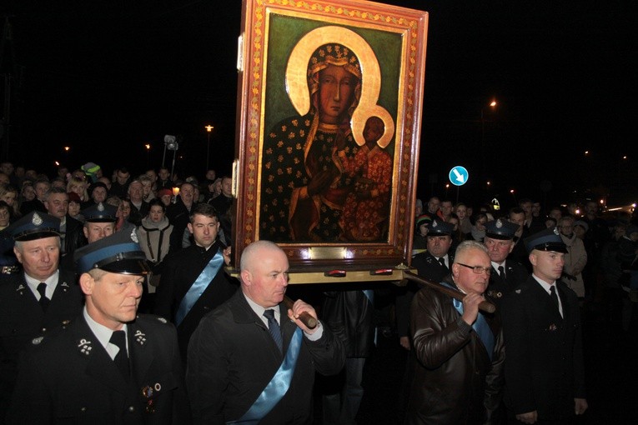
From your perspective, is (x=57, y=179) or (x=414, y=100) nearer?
(x=414, y=100)

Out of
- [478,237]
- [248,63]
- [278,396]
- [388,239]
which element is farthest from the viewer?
[478,237]

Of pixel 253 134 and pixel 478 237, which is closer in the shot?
pixel 253 134

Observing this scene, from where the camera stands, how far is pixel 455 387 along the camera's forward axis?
3.68 meters

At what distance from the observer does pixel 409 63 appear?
400 cm

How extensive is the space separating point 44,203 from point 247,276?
560 cm

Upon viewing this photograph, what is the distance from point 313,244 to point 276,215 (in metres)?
0.37

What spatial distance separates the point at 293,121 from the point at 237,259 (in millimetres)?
1035

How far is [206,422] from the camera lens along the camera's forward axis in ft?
9.28

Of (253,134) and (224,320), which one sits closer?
(224,320)

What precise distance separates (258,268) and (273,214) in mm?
836

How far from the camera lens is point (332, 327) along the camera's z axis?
5.36m

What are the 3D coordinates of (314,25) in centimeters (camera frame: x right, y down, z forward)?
(-3, -129, 368)

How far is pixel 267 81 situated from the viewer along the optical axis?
3607 mm

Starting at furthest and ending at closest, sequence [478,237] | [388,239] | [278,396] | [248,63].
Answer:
[478,237], [388,239], [248,63], [278,396]

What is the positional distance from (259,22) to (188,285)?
2.35m

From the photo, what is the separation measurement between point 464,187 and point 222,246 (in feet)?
102

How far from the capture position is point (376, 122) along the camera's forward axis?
3977 mm

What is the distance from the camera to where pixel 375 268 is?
3984 mm

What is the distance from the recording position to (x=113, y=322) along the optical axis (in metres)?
2.61

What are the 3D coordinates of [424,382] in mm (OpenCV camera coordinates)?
(746, 1195, 3768)

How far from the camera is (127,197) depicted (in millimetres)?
9383

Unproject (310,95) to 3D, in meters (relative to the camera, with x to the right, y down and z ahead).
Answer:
(-0.06, -0.82, 3.77)
